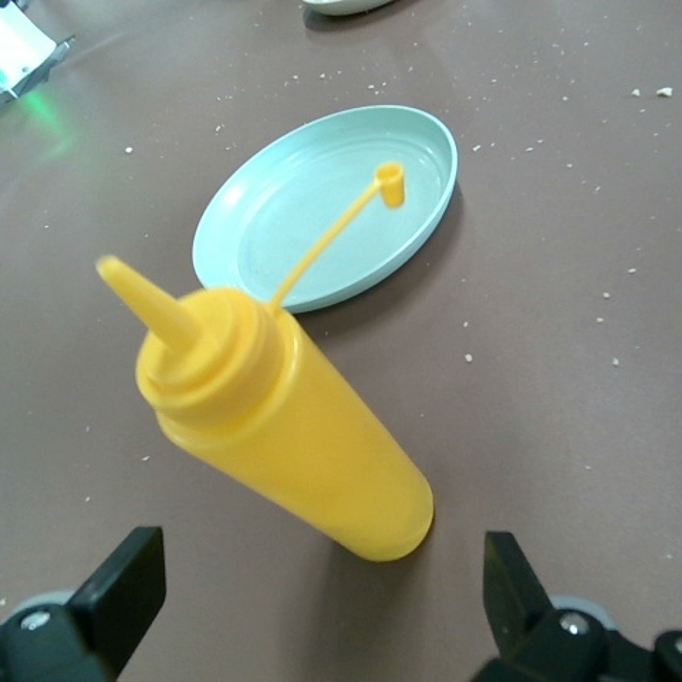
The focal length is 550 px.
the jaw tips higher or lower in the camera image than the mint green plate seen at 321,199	Lower
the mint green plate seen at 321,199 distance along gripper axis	270 millimeters
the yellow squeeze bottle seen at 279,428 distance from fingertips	44 millimeters
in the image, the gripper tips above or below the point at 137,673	Above
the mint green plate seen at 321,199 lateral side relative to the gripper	Left
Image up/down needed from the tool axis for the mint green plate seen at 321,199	Up
